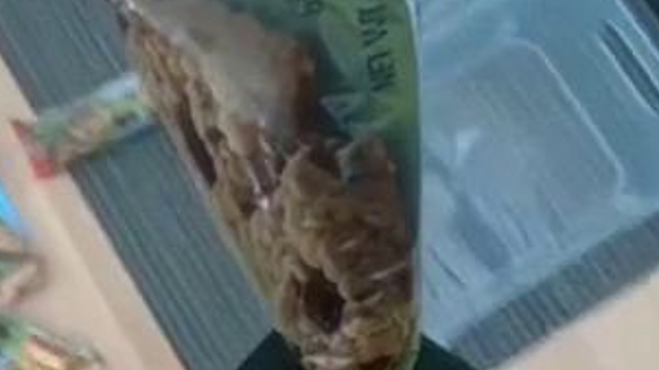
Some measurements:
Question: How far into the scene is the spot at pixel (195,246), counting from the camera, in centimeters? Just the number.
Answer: 42.8

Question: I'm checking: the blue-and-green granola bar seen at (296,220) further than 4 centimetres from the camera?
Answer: Yes

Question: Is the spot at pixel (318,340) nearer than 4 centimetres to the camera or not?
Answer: No

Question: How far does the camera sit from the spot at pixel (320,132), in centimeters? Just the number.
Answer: 7.4

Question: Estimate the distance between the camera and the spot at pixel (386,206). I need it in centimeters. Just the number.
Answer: 7.6

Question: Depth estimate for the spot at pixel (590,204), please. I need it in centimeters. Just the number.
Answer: 43.3

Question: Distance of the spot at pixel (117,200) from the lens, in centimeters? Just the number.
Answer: 43.3

